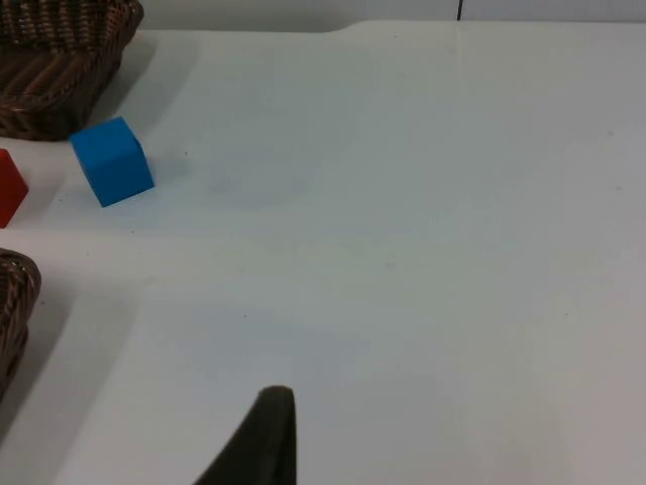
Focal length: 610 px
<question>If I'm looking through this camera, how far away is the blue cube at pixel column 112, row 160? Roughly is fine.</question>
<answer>0.52 meters</answer>
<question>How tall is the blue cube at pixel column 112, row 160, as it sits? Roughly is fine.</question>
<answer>0.05 meters</answer>
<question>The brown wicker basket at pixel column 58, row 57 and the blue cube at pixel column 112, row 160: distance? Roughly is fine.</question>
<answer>0.24 meters</answer>
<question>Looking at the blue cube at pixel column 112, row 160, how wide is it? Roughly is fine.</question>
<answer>0.05 meters</answer>
